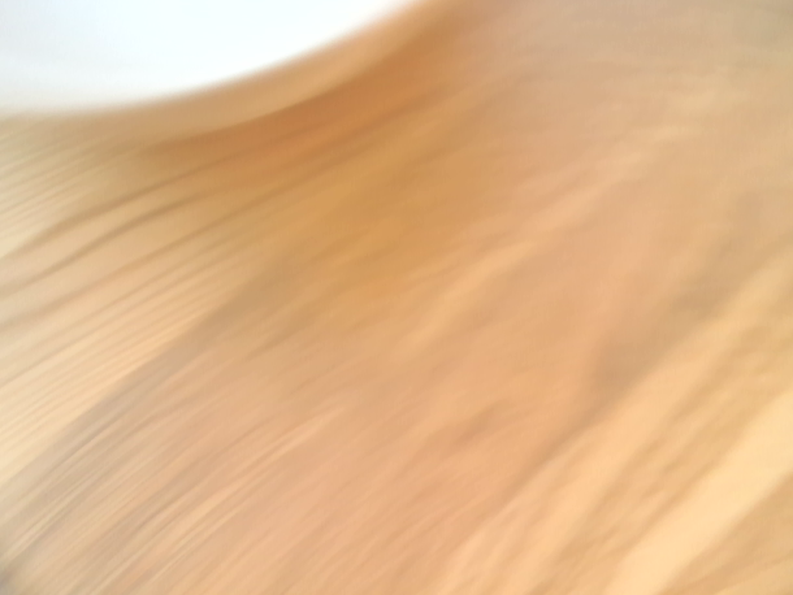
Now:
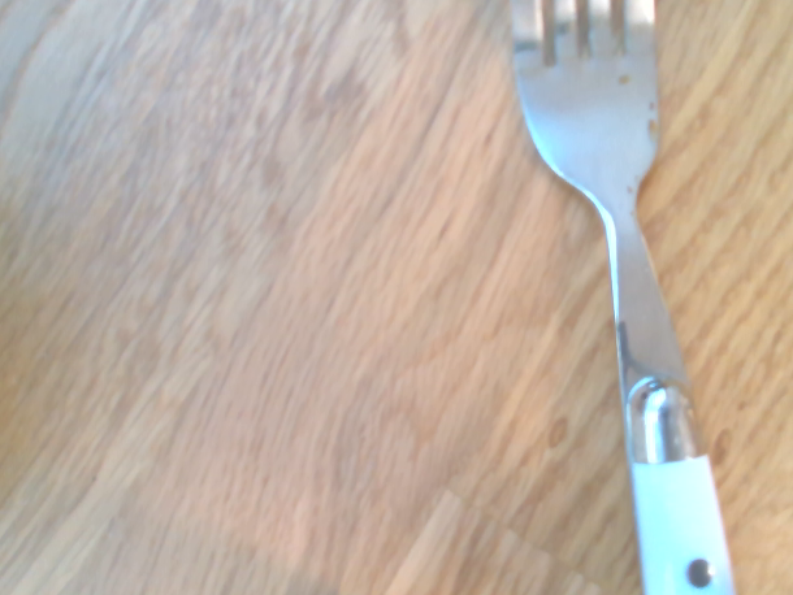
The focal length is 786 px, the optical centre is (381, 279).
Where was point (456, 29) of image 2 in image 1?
out of view
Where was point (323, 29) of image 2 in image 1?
out of view
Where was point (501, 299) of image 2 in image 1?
out of view
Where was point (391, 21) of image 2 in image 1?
out of view
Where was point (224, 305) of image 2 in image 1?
[671, 100]
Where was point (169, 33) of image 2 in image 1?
out of view
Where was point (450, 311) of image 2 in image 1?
out of view
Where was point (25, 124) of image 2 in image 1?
out of view
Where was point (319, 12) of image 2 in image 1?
out of view
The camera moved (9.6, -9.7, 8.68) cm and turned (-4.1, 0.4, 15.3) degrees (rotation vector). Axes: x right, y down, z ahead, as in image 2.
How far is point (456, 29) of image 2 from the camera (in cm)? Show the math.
Match in image 1: out of view, so can't triangulate
Depth by eye: about 15.4 cm
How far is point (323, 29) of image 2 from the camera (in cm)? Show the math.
Match in image 1: out of view, so can't triangulate
Depth by eye: about 15.4 cm
